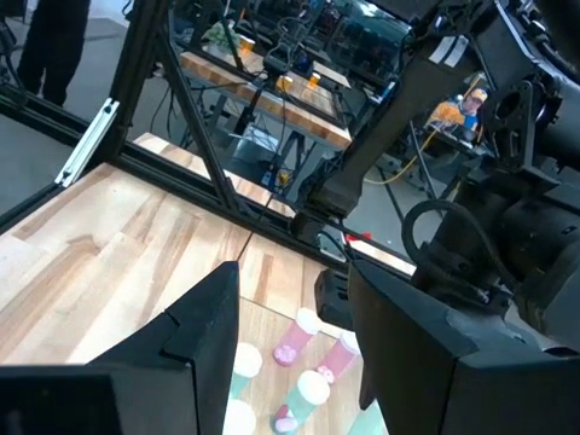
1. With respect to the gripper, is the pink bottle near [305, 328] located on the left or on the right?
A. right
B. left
A
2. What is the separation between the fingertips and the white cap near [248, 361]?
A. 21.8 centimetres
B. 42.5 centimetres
A
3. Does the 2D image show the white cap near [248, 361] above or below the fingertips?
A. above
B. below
B
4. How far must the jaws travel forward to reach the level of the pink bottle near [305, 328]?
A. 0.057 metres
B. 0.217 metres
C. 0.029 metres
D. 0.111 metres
B
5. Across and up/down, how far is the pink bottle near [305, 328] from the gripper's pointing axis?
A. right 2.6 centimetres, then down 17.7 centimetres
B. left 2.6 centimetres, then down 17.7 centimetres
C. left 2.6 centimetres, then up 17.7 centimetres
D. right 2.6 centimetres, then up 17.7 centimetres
A
